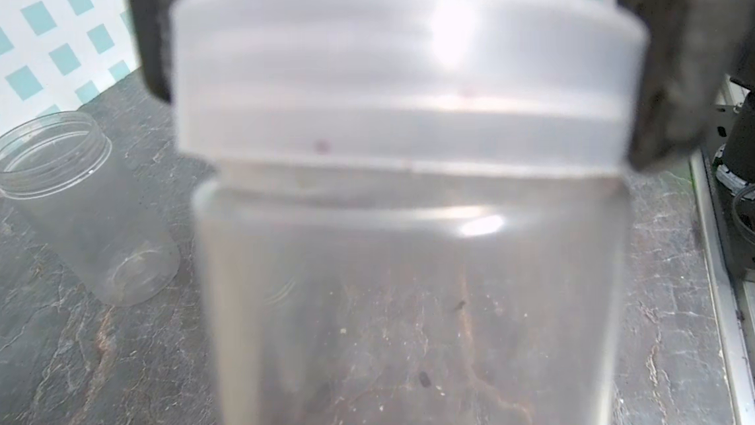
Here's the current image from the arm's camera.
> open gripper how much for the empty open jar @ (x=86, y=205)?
Approx. 65 mm
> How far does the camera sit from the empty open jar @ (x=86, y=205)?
Approx. 278 mm
